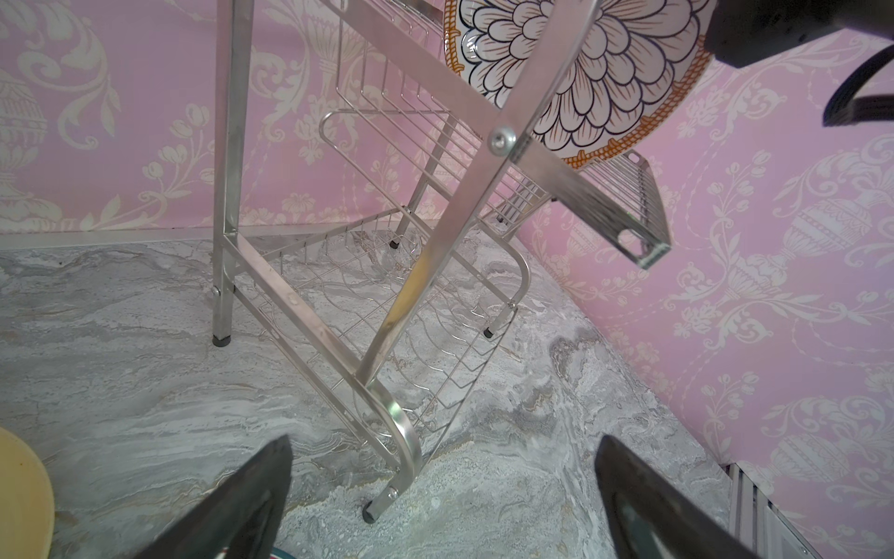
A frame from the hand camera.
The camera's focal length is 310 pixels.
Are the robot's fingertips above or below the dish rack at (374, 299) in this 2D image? below
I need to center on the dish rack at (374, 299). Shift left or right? left
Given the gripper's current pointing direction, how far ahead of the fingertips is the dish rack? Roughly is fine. 35 centimeters
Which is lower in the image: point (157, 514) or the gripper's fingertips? point (157, 514)
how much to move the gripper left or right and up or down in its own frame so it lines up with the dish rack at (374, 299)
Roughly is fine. 10 centimeters left / 16 centimeters down
